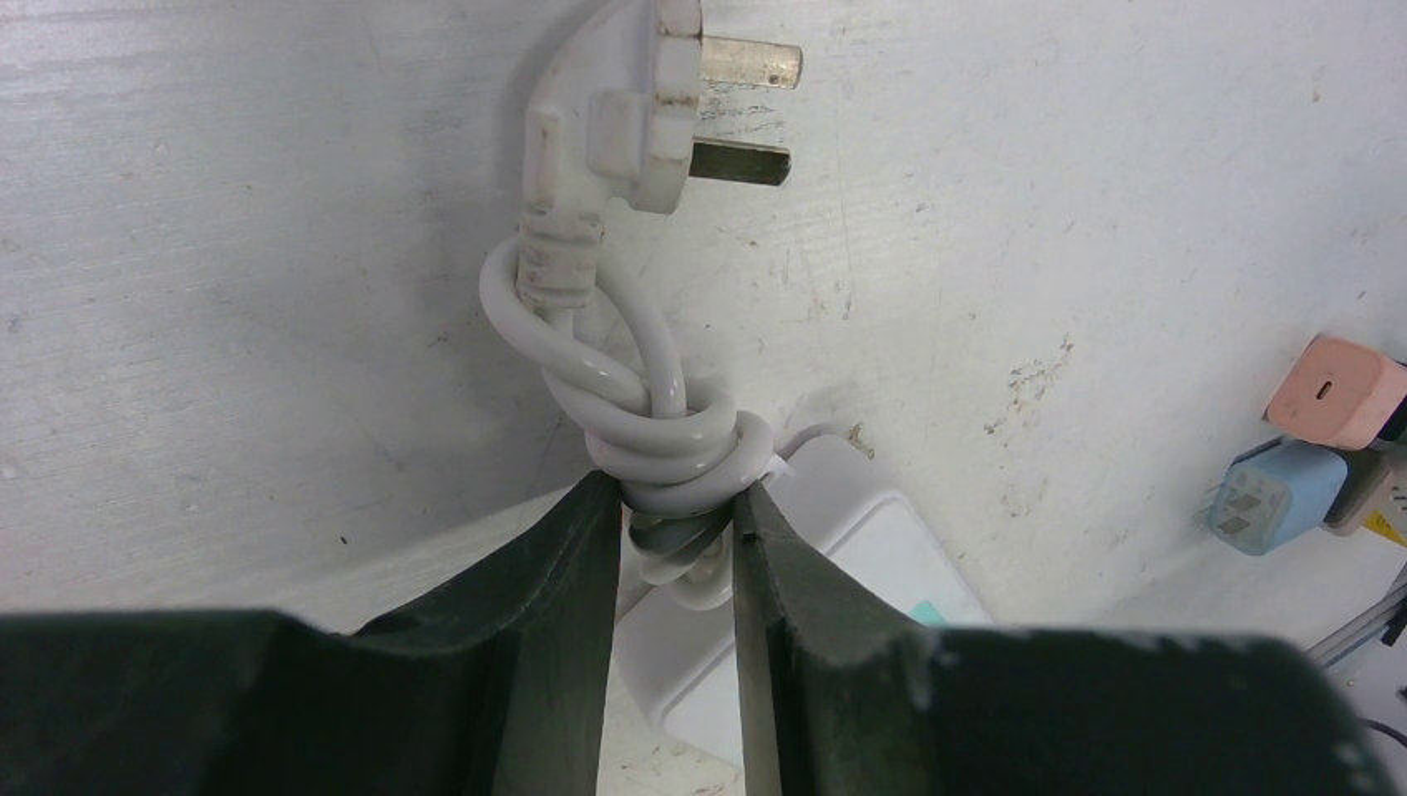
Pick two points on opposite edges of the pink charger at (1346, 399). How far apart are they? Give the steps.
True size ~ 4.3 cm
Edge pixels: (1294, 365), (1384, 425)
Apparent size = sqrt((1384 - 1294)**2 + (425 - 365)**2) = 108 px
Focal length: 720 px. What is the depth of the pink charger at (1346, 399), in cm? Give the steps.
Depth = focal length * true size / apparent size = 720 * 4.3 / 108 = 28.7 cm
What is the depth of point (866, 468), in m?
0.167
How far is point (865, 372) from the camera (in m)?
0.183
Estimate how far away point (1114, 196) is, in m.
0.196
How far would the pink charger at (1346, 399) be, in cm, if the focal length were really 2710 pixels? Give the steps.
Depth = focal length * true size / apparent size = 2710 * 4.3 / 108 = 107.9 cm
